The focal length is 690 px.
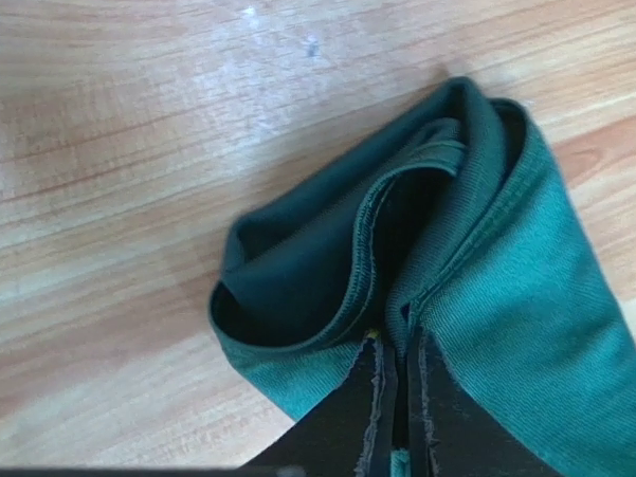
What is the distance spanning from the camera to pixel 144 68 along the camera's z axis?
0.434 ft

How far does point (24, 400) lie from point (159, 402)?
2.7cm

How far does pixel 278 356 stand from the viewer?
14.8cm

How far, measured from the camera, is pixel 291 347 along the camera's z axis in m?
0.144

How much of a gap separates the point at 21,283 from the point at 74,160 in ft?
0.087

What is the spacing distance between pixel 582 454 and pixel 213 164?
6.12 inches

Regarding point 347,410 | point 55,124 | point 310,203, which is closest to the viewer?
point 347,410

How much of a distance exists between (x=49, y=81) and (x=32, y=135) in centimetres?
1.0

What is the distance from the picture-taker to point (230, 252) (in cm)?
15.0

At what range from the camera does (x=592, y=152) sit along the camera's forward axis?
17.8 centimetres

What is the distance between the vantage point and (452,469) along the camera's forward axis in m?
0.075

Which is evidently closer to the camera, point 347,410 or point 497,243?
point 347,410

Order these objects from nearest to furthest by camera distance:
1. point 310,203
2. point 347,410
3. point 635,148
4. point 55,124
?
point 347,410 < point 55,124 < point 310,203 < point 635,148

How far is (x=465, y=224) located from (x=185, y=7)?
7.1 centimetres

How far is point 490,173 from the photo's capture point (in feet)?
0.496

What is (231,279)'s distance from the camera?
0.486 ft

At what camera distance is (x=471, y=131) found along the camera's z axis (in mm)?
149

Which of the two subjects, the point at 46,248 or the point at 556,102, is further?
the point at 556,102

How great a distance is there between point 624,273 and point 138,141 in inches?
5.76

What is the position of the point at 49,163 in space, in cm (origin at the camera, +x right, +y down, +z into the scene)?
(-4.8, -1.4, 13.3)

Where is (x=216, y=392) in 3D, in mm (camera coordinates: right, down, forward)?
(-23, 36, 164)

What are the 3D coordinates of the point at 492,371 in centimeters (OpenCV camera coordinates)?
(4.9, 3.7, 18.8)
